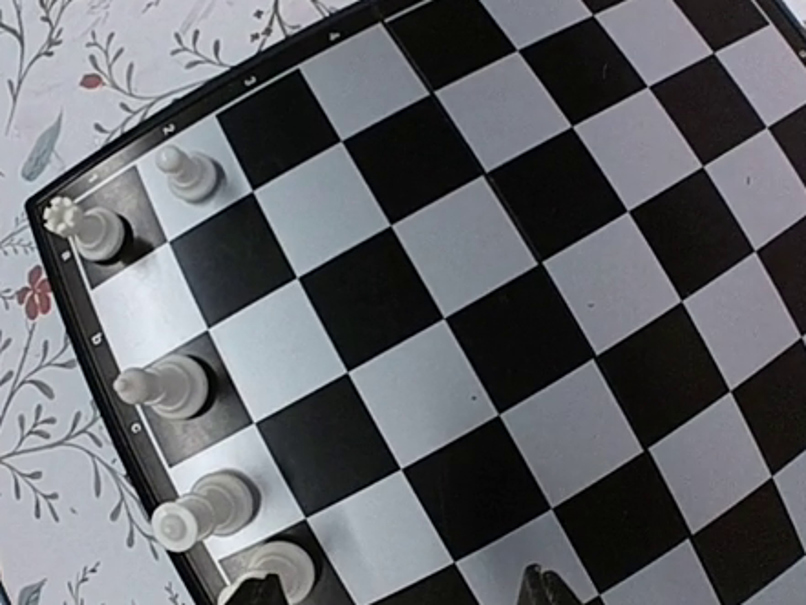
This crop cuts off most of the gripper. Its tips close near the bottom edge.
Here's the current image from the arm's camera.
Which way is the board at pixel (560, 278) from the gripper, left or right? right
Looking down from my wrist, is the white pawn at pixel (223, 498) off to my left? yes
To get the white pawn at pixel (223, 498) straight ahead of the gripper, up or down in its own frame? down
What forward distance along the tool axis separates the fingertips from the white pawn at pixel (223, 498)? 6 centimeters
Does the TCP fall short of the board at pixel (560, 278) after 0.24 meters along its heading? no
